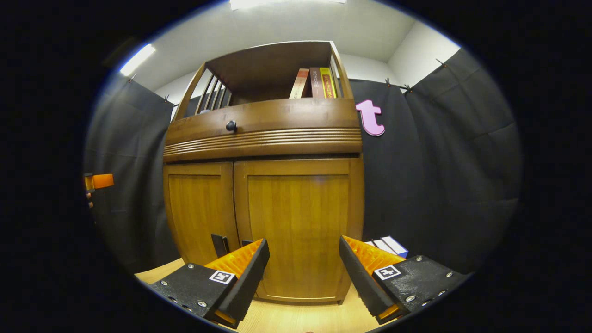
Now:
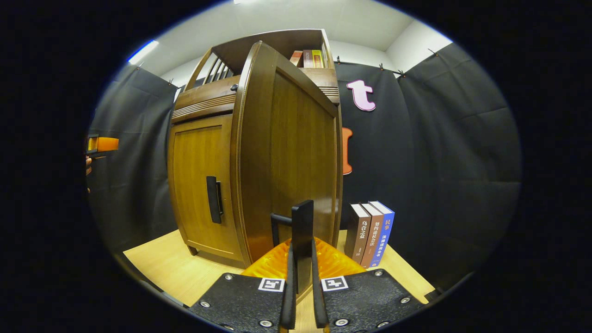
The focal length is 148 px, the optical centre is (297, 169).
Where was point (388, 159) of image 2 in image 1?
[398, 186]
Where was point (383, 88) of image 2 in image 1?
[391, 107]
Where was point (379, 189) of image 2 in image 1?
[388, 221]
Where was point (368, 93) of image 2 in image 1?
[377, 115]
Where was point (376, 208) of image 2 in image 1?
[388, 246]
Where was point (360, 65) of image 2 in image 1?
[366, 81]
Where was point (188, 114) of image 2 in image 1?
[180, 154]
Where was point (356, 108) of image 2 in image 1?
[366, 134]
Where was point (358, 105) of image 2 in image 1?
[367, 130]
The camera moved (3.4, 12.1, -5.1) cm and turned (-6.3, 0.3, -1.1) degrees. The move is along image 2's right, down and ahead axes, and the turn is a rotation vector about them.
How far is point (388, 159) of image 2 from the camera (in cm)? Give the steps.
In image 1: (398, 186)
Lens distortion: too large to triangulate
Estimated depth ≈ 81.0 cm
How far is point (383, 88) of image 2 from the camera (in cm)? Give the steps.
In image 1: (391, 107)
Lens distortion: too large to triangulate
Estimated depth ≈ 80.2 cm
